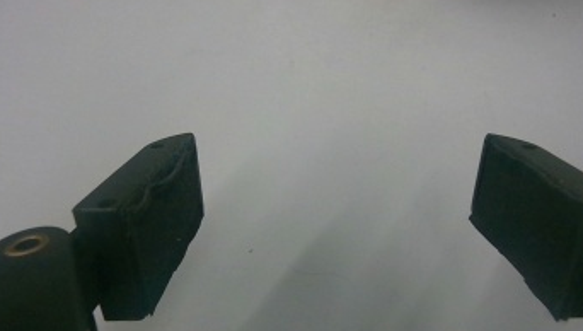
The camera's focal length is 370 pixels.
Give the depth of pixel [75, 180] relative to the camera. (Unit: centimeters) About 16.4 centimeters.
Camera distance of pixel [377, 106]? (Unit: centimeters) About 16.6 centimeters.
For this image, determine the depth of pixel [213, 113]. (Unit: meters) About 0.177 meters.
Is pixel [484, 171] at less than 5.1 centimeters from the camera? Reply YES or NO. NO.
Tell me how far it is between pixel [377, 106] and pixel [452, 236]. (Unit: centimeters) About 6.8 centimeters.
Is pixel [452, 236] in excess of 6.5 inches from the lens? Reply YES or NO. NO.
